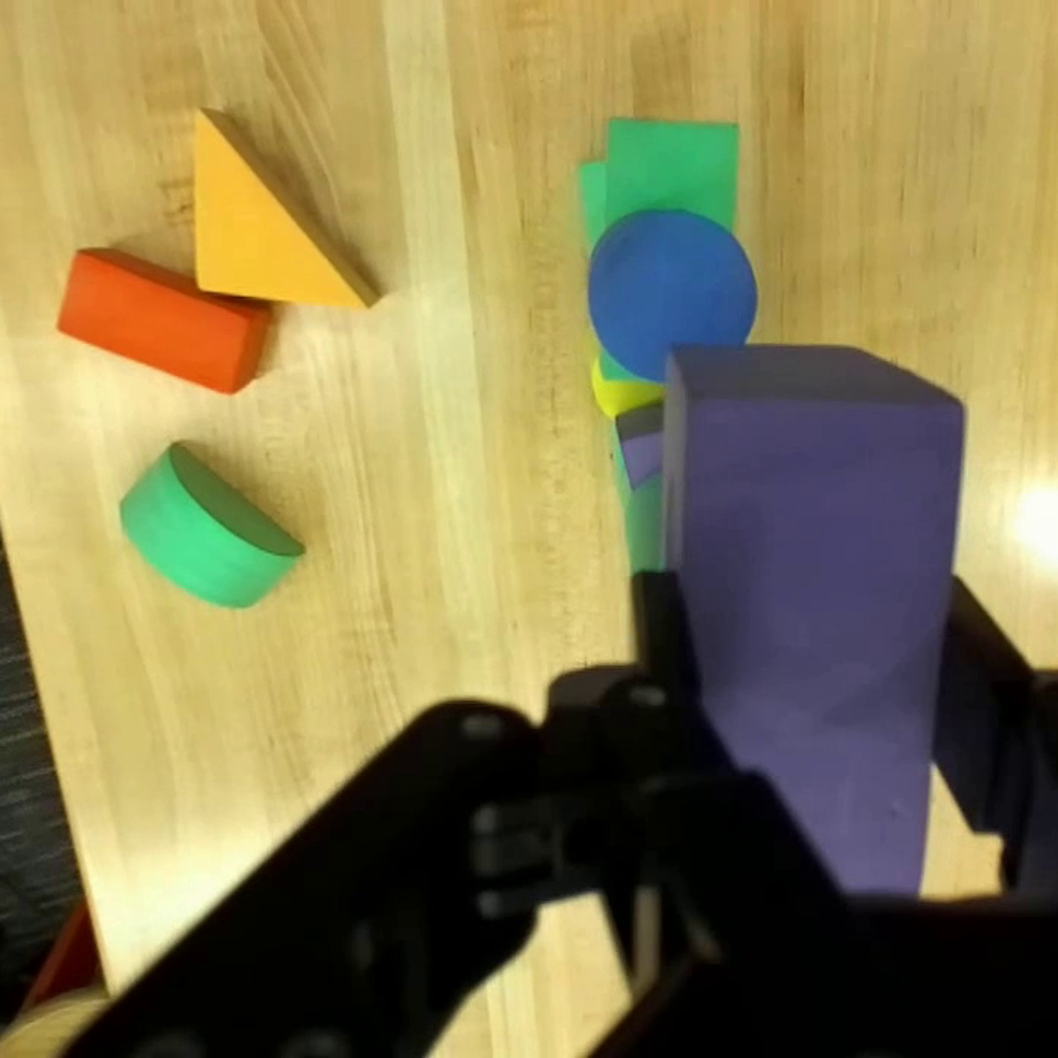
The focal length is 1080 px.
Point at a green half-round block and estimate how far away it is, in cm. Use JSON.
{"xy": [206, 531], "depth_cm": 48.4}
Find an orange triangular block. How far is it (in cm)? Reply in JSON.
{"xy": [265, 229], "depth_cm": 45.2}
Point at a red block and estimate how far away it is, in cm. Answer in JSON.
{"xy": [165, 319], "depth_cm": 45.8}
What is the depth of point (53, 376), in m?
0.501
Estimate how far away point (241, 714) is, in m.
0.555
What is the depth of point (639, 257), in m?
0.241
